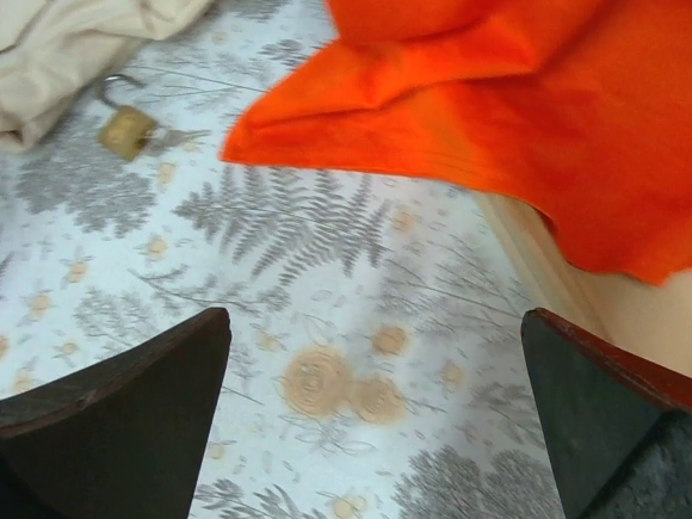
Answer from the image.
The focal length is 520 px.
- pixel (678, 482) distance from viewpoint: 7.0 cm
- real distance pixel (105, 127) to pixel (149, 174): 5.1 cm
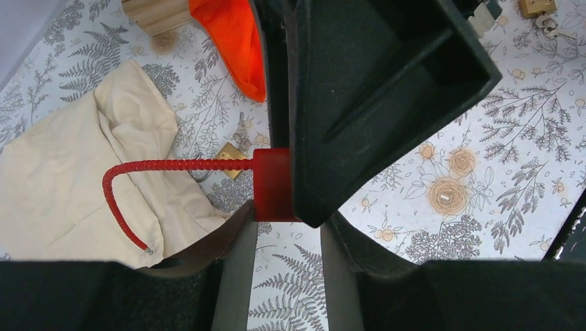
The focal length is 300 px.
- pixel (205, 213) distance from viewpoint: 30.9 cm
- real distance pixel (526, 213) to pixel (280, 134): 30.3 cm
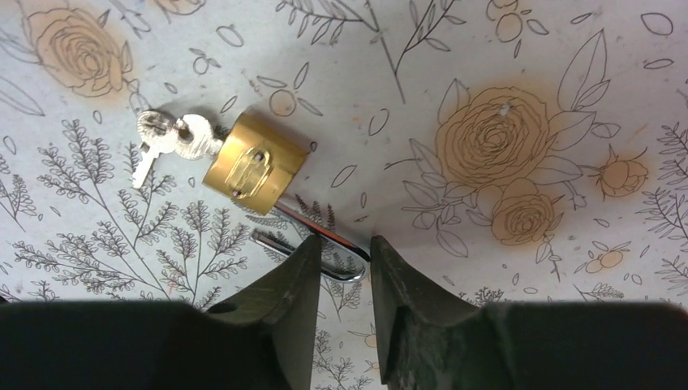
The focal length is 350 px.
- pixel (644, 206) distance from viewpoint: 14.4 cm
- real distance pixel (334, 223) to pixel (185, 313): 11.3 cm
